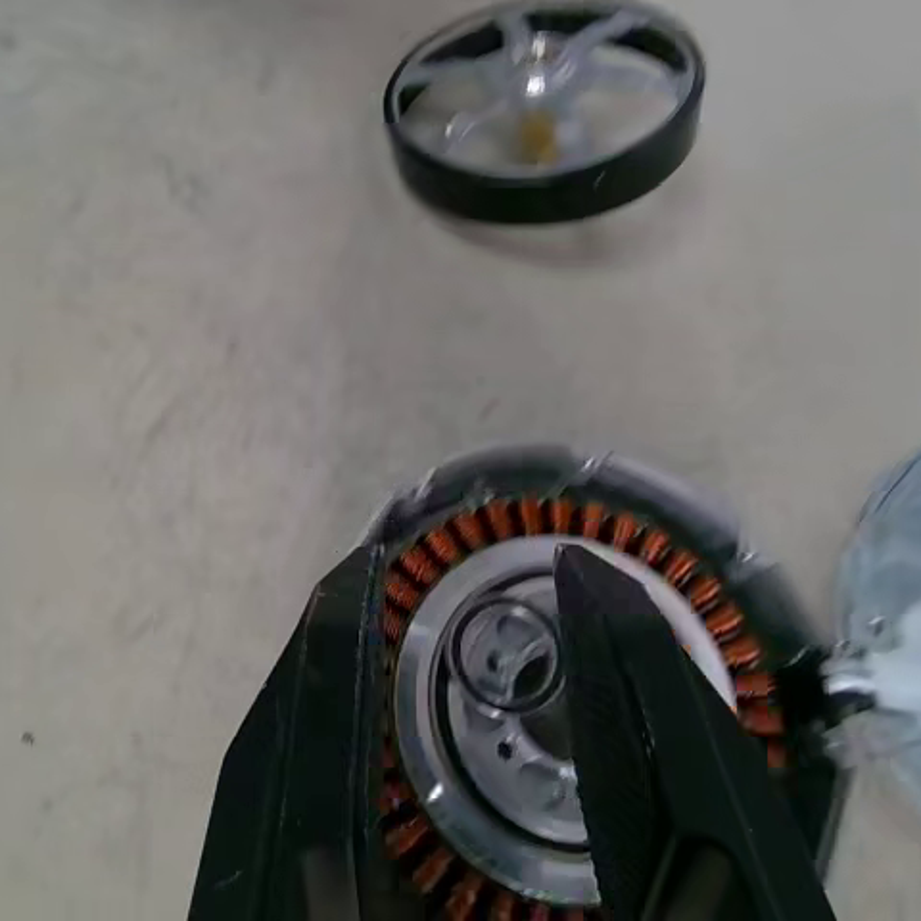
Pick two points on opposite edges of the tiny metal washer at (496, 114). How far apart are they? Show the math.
Actual span ~ 8.1 cm
Opposite edges: (384, 117), (699, 110)
Span in the image = sqrt((699 - 384)**2 + (117 - 110)**2) = 315 px
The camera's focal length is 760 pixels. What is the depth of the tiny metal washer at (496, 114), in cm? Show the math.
Distance = focal length * actual span / span in the image = 760 * 8.1 / 315 = 19.5 cm
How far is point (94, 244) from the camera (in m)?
0.193
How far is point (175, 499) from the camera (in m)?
0.160
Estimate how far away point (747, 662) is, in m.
0.133
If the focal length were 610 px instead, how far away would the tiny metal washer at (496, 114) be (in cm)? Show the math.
Distance = focal length * actual span / span in the image = 610 * 8.1 / 315 = 15.7 cm
